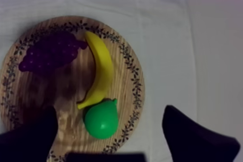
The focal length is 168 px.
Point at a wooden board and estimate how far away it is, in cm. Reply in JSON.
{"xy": [5, 86], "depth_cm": 25.2}
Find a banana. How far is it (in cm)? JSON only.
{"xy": [100, 73], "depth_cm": 30.6}
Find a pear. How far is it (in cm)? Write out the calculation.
Pixel: (102, 119)
Edge pixels: (84, 120), (118, 118)
Apparent size = sqrt((118 - 84)^2 + (120 - 118)^2) = 34 px
Physical size ≈ 6.3 cm
Distance = focal length * physical size / apparent size = 168 * 6.3 / 34 = 31.1 cm
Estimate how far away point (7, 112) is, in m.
0.253
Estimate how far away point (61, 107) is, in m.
0.305
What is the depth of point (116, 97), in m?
0.353
